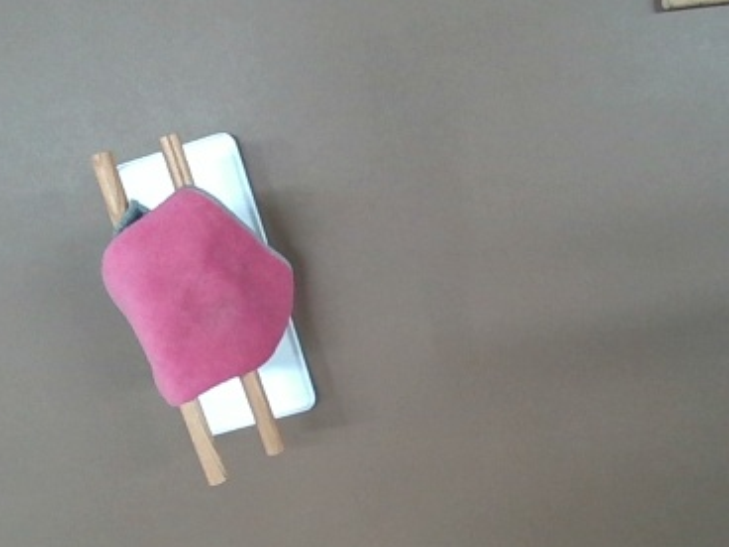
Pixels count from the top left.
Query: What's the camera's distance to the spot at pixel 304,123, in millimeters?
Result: 628 mm.
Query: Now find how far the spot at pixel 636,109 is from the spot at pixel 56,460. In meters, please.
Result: Close to 0.576 m.
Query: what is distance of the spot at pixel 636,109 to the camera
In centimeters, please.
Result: 61.9 cm.
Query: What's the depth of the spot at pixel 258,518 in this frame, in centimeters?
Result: 67.5 cm or so.
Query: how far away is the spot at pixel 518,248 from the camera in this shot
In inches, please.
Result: Somewhere near 25.1 in.
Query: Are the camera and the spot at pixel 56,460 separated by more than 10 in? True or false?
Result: true
